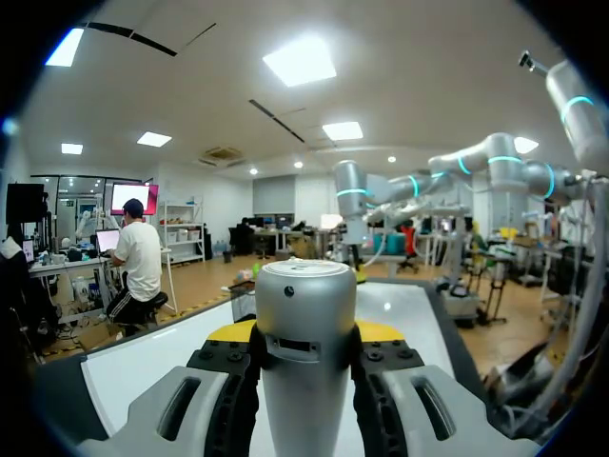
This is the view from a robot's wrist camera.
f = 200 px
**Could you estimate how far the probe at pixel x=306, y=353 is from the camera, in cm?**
7.7 centimeters.

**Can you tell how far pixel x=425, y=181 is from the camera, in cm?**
73.3 centimeters.

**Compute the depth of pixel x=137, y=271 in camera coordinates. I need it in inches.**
43.3 inches.

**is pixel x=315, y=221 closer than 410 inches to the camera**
Yep.

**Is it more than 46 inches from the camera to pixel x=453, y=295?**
Yep.

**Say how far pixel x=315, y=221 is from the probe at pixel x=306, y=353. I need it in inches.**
215.0 inches.

